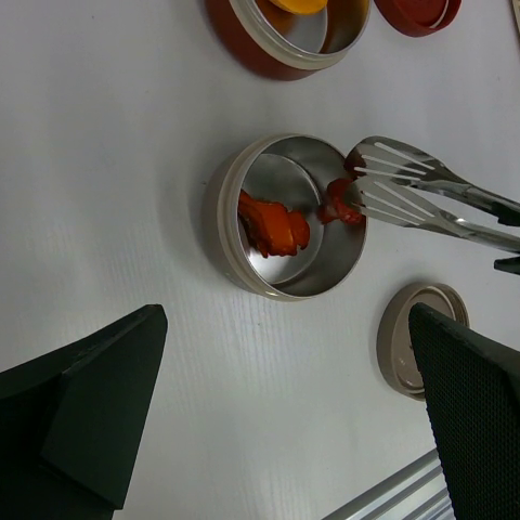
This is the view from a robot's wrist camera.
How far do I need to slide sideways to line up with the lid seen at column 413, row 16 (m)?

Right: 0.120 meters

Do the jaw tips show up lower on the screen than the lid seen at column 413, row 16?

Yes

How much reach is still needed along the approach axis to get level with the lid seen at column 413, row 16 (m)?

0.348 meters

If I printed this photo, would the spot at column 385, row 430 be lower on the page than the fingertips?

Yes

